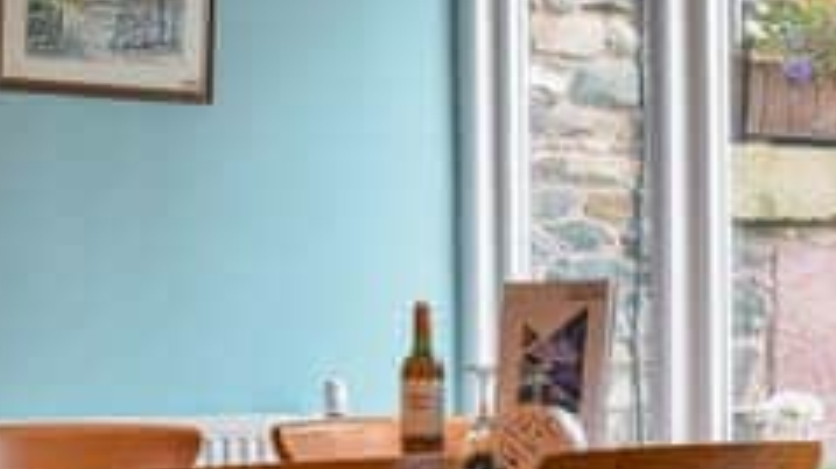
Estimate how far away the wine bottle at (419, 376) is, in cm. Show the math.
Edges: (422, 300), (421, 451)
Actual size ≈ 25.6 cm
Size in the image = √((422 − 421)² + (451 − 300)²) = 151 px
Focal length ≈ 2000 px
Depth = focal length × actual size ÷ size in the image = 2000 × 25.6 ÷ 151 = 339.1 cm
